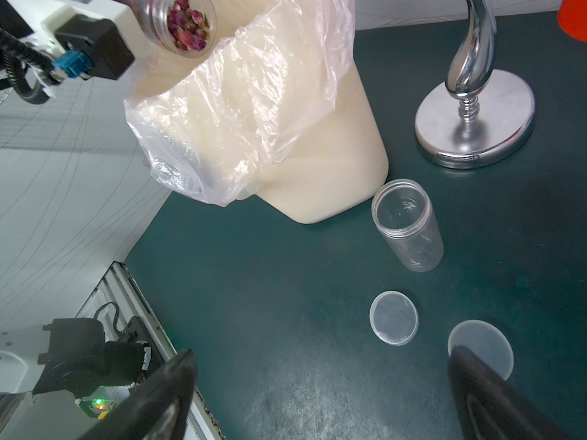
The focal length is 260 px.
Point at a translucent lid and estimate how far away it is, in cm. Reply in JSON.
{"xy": [394, 317], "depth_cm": 30.8}
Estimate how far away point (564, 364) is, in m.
0.233
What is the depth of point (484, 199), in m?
0.323
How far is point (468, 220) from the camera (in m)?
0.322
